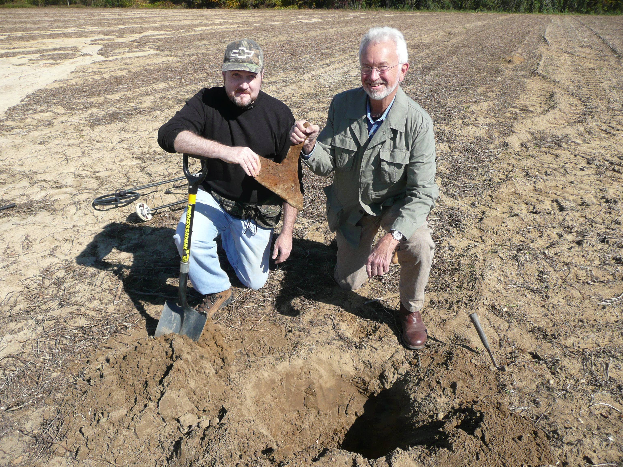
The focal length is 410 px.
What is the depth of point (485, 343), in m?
2.777
